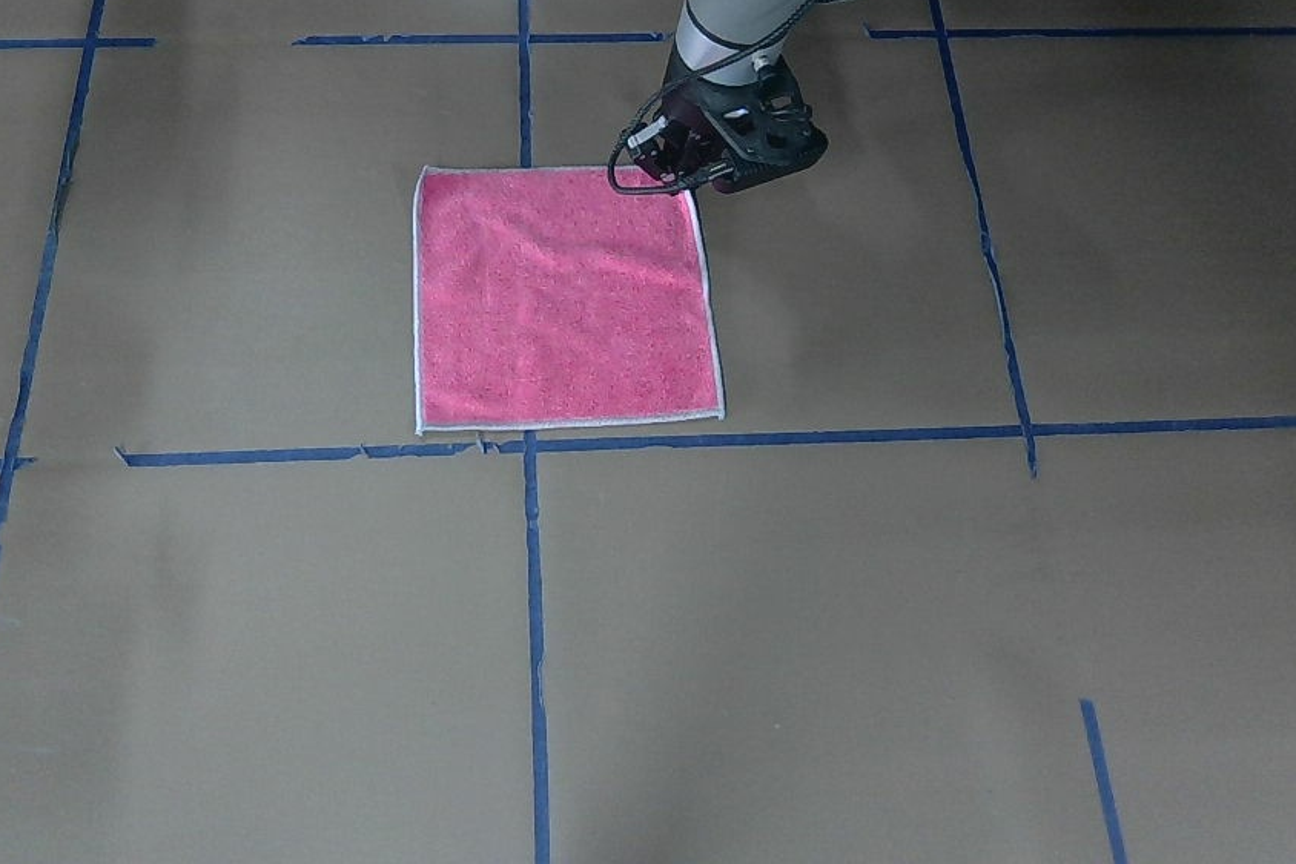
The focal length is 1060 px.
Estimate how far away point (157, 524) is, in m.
0.798
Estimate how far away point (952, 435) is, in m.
0.852
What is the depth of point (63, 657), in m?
0.756
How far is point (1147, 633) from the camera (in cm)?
79.3
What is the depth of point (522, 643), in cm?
77.3
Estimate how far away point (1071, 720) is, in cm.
76.1
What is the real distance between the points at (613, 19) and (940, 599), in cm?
59.4
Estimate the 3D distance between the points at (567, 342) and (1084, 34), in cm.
59.6
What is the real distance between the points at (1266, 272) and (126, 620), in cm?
97.4
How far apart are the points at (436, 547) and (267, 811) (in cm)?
20.9
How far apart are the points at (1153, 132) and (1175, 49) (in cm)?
10.2
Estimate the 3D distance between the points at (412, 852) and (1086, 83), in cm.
87.9
